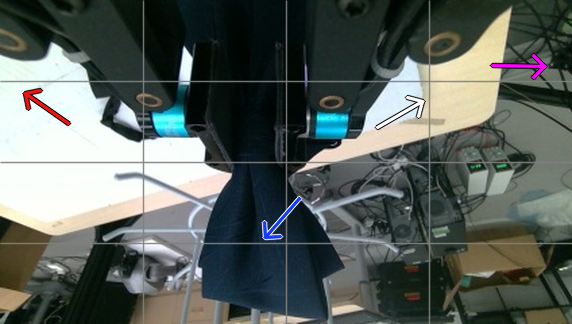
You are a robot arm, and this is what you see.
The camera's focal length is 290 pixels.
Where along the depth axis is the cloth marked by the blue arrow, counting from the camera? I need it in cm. 7.9 centimetres
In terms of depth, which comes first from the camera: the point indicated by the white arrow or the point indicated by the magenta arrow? The point indicated by the white arrow
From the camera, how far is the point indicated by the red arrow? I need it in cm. 37.2 centimetres
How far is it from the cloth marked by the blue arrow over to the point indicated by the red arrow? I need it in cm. 45.2 centimetres
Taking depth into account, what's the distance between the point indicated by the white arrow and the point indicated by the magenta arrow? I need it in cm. 108.2 centimetres
